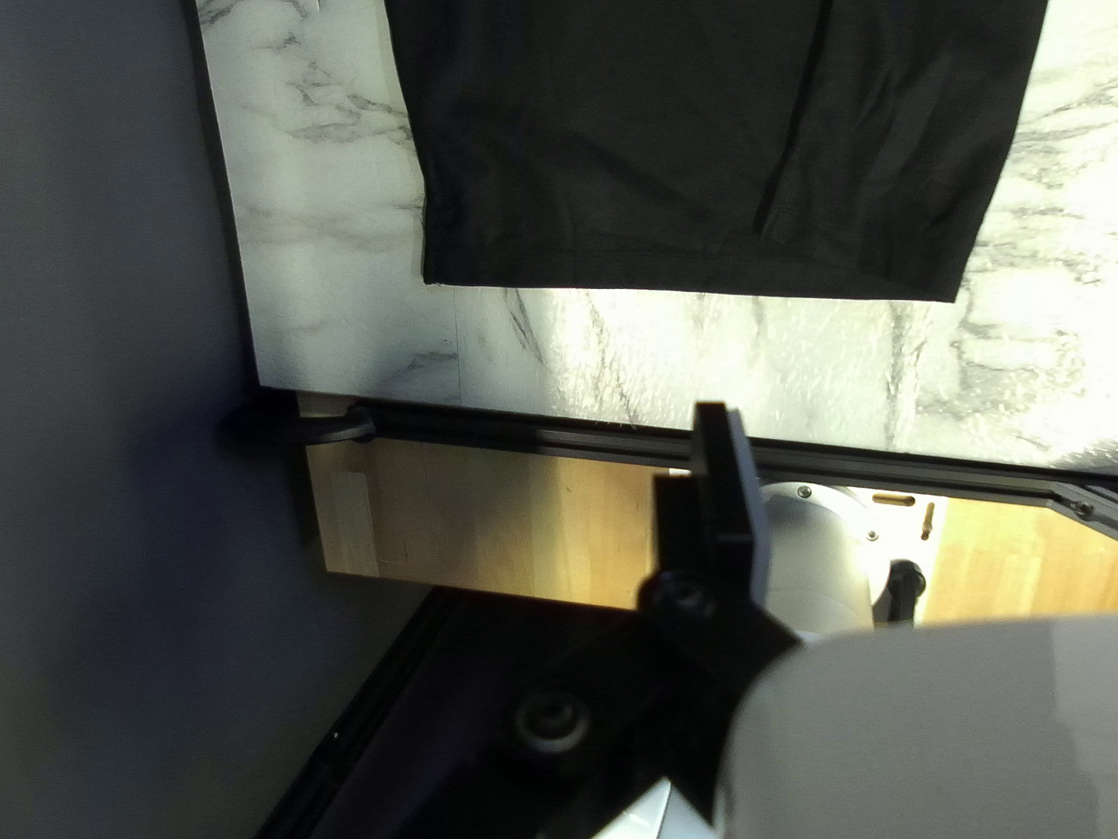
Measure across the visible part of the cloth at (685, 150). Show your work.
True size ≈ 34.6 cm
Opposite edges: (418, 150), (1007, 150)
Size in pixels = 1007 − 418 = 589 px
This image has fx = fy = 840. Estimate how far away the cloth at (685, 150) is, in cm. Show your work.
Depth = focal length × true size / size in pixels = 840 × 34.6 / 589 = 49.3 cm
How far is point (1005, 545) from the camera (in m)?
0.57
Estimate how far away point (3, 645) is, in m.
0.45
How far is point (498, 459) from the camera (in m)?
0.62
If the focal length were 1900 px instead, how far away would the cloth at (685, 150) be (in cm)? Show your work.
Depth = focal length × true size / size in pixels = 1900 × 34.6 / 589 = 111.6 cm
